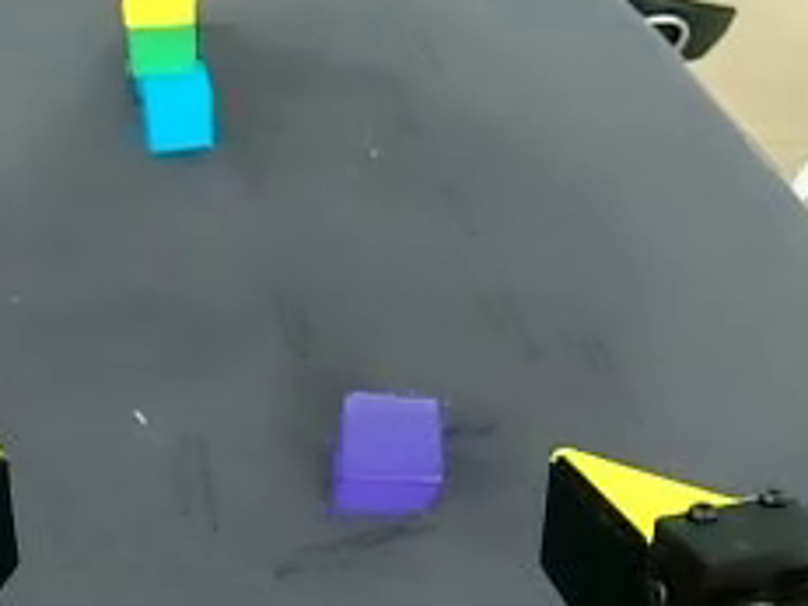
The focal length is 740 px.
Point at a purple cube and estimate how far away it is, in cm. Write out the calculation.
Pixel: (390, 471)
Edge pixels: (337, 455), (442, 455)
Size in the image = 442 − 337 = 105 px
Physical size ≈ 3.1 cm
Distance = focal length × physical size ÷ size in the image = 740 × 3.1 ÷ 105 = 21.8 cm
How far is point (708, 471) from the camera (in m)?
0.235
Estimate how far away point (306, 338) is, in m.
0.273
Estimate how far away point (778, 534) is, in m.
0.064
